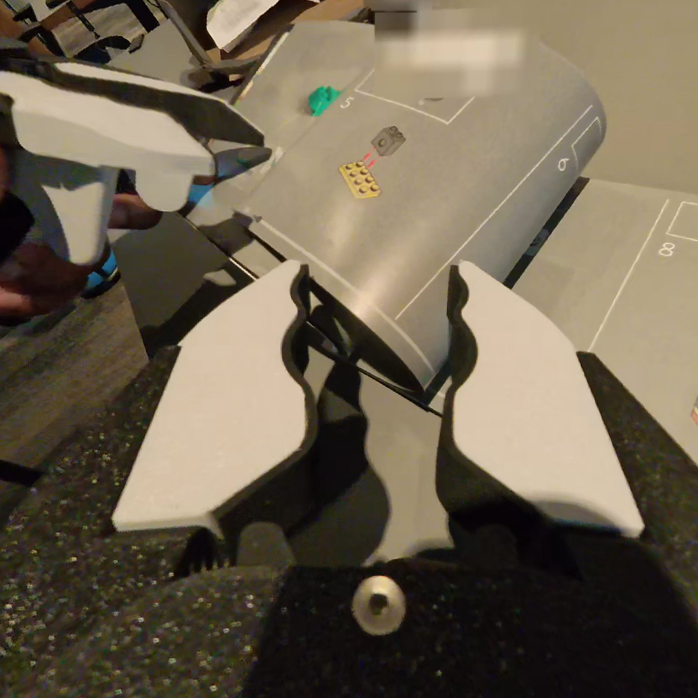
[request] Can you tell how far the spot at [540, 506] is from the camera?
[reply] roughly 0.065 m
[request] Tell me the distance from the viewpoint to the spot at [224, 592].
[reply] roughly 0.055 m
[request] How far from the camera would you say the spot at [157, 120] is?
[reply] roughly 0.142 m
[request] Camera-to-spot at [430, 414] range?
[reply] roughly 0.175 m
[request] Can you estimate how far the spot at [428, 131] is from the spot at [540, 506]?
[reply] roughly 0.134 m
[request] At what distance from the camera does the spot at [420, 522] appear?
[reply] roughly 0.160 m
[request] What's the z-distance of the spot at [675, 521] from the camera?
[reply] roughly 0.063 m
